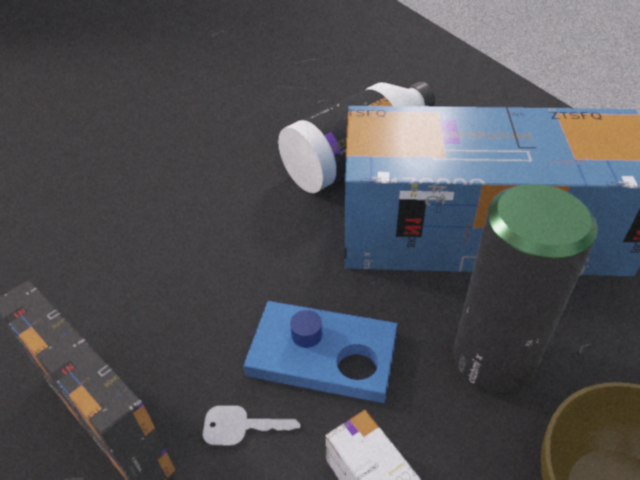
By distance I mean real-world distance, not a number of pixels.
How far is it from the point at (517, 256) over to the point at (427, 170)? about 12.3 centimetres
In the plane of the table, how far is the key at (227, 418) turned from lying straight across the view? about 1 degree
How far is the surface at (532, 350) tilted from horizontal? about 90 degrees
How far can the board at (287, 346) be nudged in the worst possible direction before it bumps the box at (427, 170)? about 5.1 centimetres
